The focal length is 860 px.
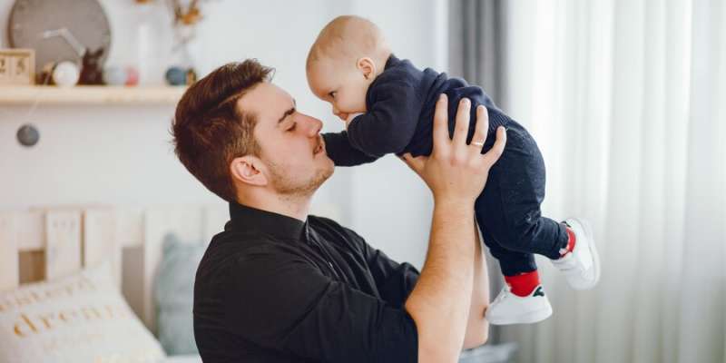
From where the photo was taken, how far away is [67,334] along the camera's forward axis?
2816 millimetres

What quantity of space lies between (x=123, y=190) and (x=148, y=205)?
0.12m

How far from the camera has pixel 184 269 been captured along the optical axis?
323cm

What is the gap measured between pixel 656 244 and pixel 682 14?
71 cm

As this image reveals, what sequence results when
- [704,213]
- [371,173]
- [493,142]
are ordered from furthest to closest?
[371,173] → [704,213] → [493,142]

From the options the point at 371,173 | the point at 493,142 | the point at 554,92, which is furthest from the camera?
the point at 371,173

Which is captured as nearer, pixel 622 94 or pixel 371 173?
pixel 622 94

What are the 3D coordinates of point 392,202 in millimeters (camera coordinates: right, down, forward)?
(129, 93, 3762)

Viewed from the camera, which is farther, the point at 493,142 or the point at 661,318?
the point at 661,318

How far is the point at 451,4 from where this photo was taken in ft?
11.5

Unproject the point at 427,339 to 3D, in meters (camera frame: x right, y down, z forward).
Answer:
(0.11, 0.26, 1.40)

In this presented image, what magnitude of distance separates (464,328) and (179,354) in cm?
194

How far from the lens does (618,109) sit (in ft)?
9.01

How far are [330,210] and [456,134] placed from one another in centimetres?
215

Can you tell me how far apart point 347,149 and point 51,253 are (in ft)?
6.07

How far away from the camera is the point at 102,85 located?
3236 millimetres

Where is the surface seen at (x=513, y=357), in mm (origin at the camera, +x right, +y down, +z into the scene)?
(566, 662, 3238)

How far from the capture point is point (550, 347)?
3137mm

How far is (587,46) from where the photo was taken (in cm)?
288

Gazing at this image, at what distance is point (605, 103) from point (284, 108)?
151cm

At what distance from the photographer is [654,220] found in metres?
2.70

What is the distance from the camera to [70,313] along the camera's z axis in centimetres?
290

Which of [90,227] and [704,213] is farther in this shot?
[90,227]
